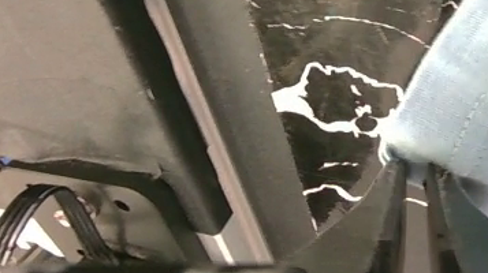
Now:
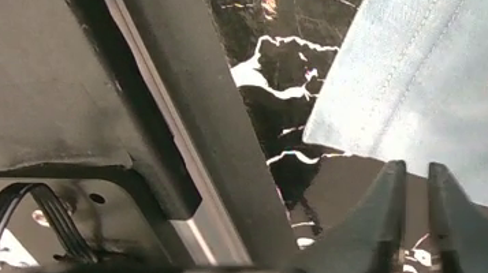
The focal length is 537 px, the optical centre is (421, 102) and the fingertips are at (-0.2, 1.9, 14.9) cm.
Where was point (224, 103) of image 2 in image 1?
[264, 118]
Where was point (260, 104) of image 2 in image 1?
[302, 133]
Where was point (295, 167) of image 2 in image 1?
[335, 202]
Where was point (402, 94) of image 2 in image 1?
[473, 144]
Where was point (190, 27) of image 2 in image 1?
[233, 37]
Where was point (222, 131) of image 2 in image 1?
[259, 146]
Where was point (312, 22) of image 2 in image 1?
[370, 55]
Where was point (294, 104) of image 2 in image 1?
[340, 138]
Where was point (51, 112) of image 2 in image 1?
[80, 111]
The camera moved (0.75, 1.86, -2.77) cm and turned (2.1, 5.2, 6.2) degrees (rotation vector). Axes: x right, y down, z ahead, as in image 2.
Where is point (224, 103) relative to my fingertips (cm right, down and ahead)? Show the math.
Same point in image 1: (264, 118)
Lens distortion: small
Without the rotation = (264, 118) rotated by (-2.1, -5.2, -6.2) degrees = (213, 159)
Disparity in y = 159 - 103 = 56 px
Pixels from centre = 159 - 102 = 57 px
Depth = (focal length × move down - pixels from centre × move ahead) / disparity = (537 × 1.86 - 57 × (-2.77)) / 56 = (998.82 - (-157.89)) / 56 = 1156.71 / 56 = 20.7 cm
Right of the camera = (x - centre x) × depth / focal length = (224 - 421) × 20.7 / 537 = -7.6 cm
Down from the camera = (y - centre y) × depth / focal length = (103 - 102) × 20.7 / 537 = 0.0 cm
Offset = (right, down, depth) - fingertips = (-7.6, 0.0, 20.7) - (-0.2, 1.9, 14.9) = (-7.4, -1.9, 5.8) cm
Between the fingers? no
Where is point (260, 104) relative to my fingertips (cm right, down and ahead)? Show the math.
Same point in image 1: (302, 133)
Lens distortion: small
Without the rotation = (302, 133) rotated by (-2.1, -5.2, -6.2) degrees = (255, 170)
Disparity in y = 170 - 104 = 66 px
Pixels from centre = 170 - 102 = 68 px
Depth = (focal length × move down - pixels from centre × move ahead) / disparity = (537 × 1.86 - 68 × (-2.77)) / 66 = (998.82 - (-188.36)) / 66 = 1187.18 / 66 = 18.0 cm
Right of the camera = (x - centre x) × depth / focal length = (260 - 421) × 18.0 / 537 = -5.4 cm
Down from the camera = (y - centre y) × depth / focal length = (104 - 102) × 18.0 / 537 = 0.1 cm
Offset = (right, down, depth) - fingertips = (-5.4, 0.1, 18.0) - (-0.2, 1.9, 14.9) = (-5.2, -1.8, 3.1) cm
Between the fingers? no
